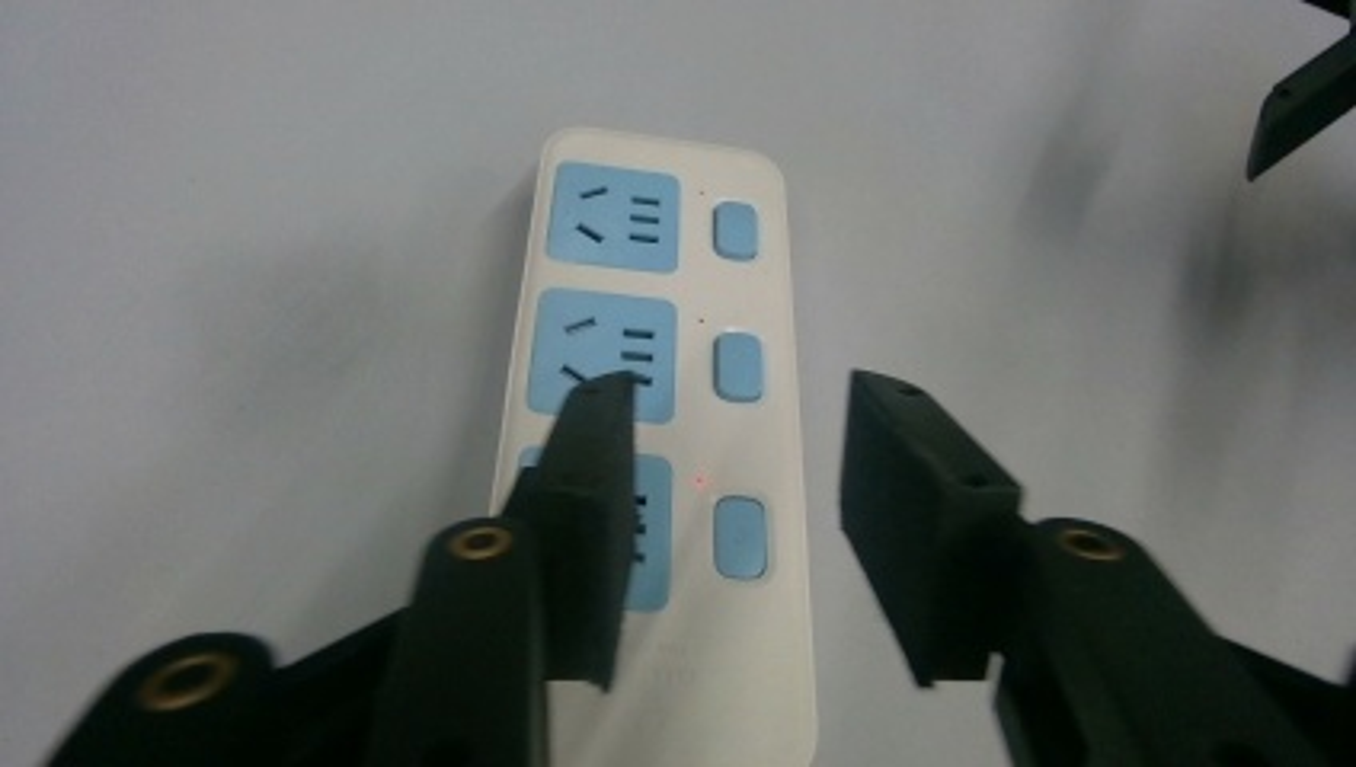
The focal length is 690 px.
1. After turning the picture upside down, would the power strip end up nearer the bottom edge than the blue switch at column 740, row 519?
Yes
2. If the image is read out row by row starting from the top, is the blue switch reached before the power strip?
No
